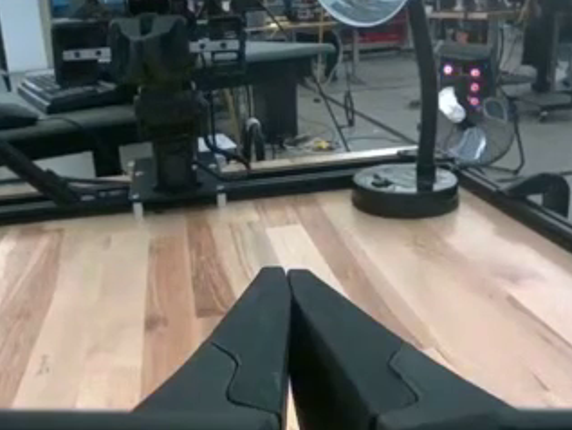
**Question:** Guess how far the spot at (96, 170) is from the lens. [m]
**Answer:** 1.046 metres

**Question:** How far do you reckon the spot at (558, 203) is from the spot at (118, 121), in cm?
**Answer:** 71.8 centimetres

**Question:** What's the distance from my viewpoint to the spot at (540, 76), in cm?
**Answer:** 479.3 centimetres

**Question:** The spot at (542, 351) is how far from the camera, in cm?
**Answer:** 43.4 centimetres

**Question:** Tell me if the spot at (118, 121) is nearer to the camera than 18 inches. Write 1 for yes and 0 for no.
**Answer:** 0

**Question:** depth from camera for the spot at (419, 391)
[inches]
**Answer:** 2.6 inches

